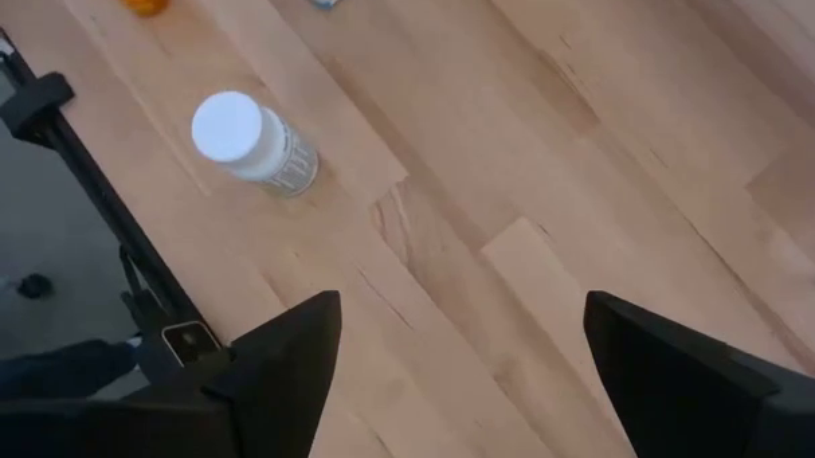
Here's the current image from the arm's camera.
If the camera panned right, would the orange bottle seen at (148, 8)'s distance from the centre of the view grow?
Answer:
yes
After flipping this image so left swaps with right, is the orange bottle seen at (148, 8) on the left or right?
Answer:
right
